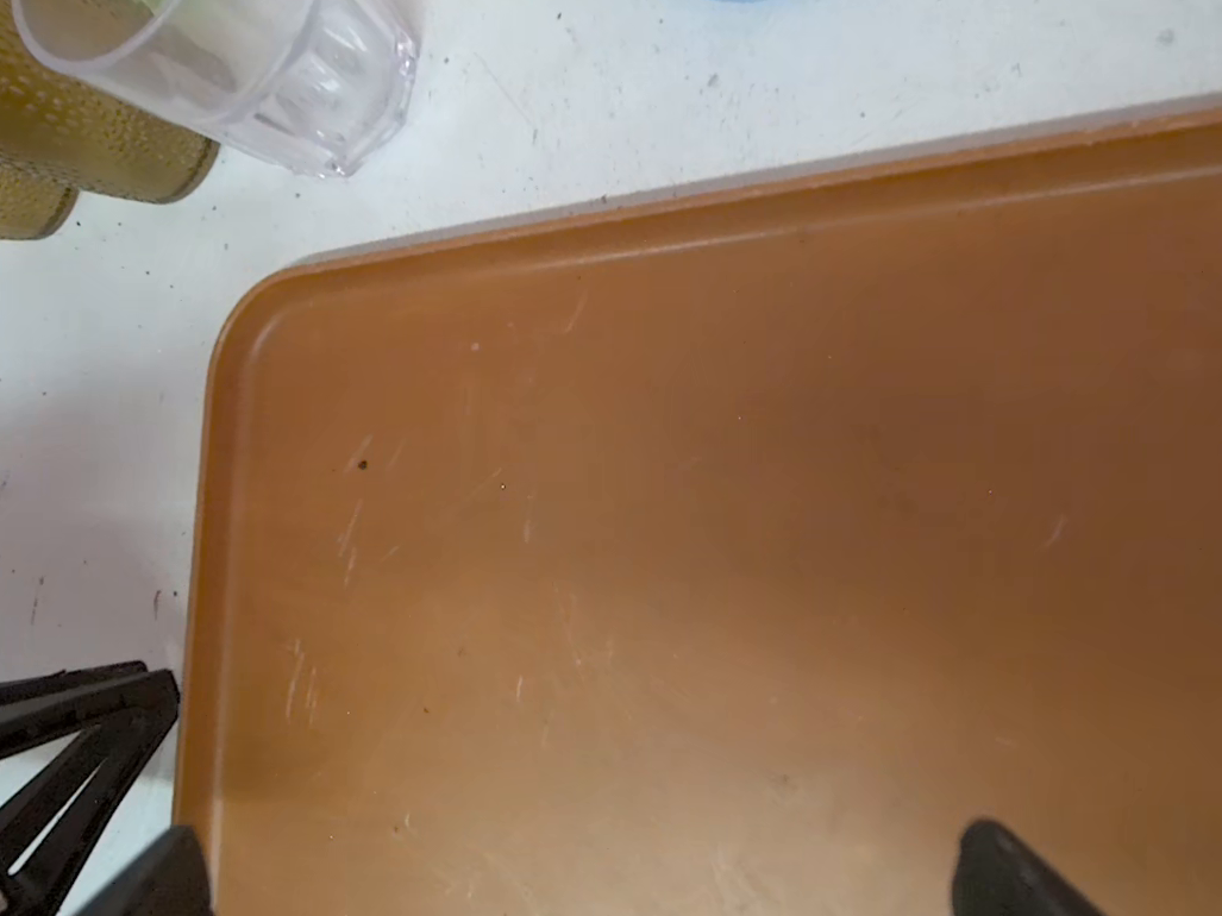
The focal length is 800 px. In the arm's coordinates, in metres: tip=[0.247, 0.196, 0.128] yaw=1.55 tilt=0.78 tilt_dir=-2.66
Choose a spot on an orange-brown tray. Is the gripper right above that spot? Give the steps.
Orange-brown tray: at (956, 506)
Where the gripper would land: (758, 720)
Offset right in the picture ~ 0.048 m
Offset up in the picture ~ 0.047 m
Picture right, in the arm's axes = (cos(yaw), sin(yaw)) = (cos(1.55), sin(1.55)) = (0.021, 1.000)
Picture up, in the arm's axes = (-sin(yaw), cos(yaw)) = (-1.000, 0.021)
Move = offset right * picture right + offset up * picture up = 0.048 * (0.021, 1.000) + 0.047 * (-1.000, 0.021) = (-0.046, 0.049) m
Goal = tip + move = (0.247, 0.196) + (-0.046, 0.049) = (0.201, 0.245) m
Distance to move = sqrt((-0.046)**2 + 0.049**2) = 0.067 m
Lined up (within 0.02 m)? 0.067 >= 0.02, so no
